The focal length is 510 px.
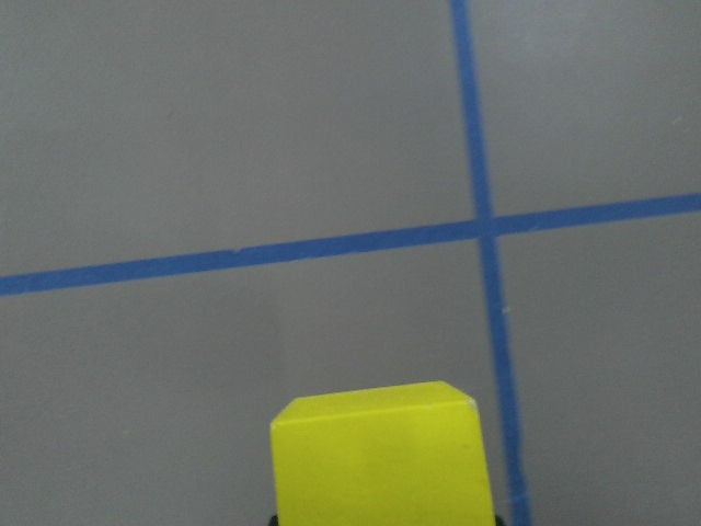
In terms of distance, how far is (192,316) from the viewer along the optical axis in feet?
0.871

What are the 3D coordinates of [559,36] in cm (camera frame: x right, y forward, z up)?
(11.9, 29.0, 13.1)

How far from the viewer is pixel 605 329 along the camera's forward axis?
268 millimetres

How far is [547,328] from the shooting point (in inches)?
10.54

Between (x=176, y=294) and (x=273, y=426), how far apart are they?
15.4 centimetres

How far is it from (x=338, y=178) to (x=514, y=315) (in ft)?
0.390

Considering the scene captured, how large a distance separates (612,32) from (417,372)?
224 mm

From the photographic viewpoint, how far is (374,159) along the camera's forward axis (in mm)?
279

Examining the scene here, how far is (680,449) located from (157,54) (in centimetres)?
35.2

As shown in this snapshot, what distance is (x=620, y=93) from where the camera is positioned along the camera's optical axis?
0.940 ft

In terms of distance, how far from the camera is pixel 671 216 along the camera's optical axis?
0.277 metres

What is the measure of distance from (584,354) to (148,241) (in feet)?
0.779

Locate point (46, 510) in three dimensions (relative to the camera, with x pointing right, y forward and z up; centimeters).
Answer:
(-15.2, 25.2, -12.2)

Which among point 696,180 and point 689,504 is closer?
point 689,504

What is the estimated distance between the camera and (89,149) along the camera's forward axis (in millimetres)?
277

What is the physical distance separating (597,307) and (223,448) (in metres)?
0.208

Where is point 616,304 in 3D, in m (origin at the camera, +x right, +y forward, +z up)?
(0.141, 0.270, -0.021)

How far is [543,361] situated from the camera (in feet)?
0.870

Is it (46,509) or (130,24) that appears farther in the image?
(130,24)

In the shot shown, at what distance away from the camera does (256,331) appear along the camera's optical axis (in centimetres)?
26.5

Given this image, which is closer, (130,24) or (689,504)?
(689,504)
